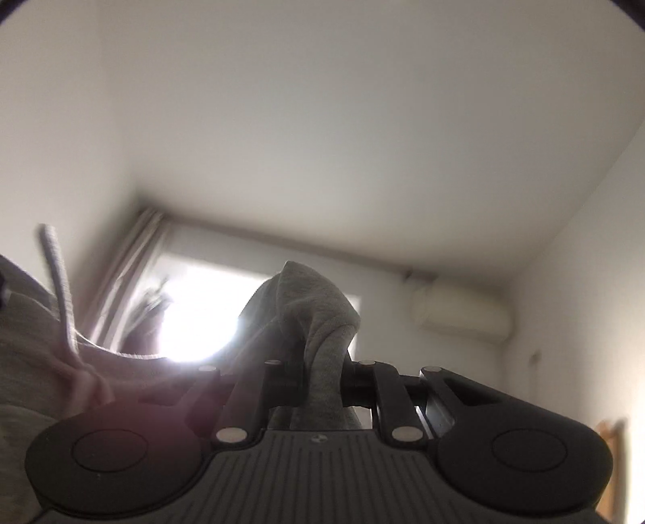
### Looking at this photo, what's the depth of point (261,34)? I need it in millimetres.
About 871 millimetres.

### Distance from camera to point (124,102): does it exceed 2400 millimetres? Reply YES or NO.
NO.

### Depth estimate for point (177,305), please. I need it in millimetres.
About 1805 millimetres.

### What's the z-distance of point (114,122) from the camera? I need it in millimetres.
About 1276 millimetres.

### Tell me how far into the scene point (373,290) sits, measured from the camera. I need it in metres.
About 1.866 metres.

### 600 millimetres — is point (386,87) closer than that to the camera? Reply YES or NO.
NO.

